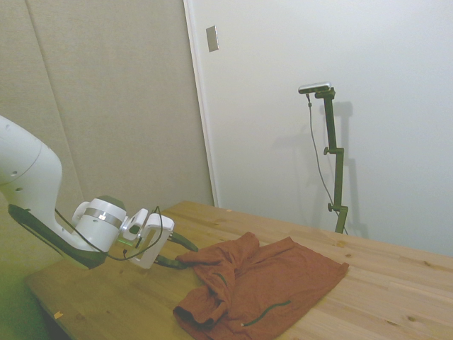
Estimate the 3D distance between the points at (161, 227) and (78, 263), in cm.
21.2
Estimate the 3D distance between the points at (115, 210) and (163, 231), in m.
0.15
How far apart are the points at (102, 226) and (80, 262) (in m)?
0.09
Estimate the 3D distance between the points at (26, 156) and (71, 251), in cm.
24.0
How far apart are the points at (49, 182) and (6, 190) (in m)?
0.07
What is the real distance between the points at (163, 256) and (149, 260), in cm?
4.3
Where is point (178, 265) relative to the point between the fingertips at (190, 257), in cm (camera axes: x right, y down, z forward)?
-3.6, 2.8, 0.5
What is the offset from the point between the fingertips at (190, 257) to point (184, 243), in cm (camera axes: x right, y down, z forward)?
-1.1, -5.4, -4.1
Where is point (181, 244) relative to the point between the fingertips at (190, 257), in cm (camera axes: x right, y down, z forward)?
-1.9, -5.3, -4.3
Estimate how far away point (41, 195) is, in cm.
52.1
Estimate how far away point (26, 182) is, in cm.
49.4
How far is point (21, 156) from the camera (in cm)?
47.2
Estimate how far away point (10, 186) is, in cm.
48.7
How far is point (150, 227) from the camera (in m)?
0.77
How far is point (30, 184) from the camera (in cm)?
50.0
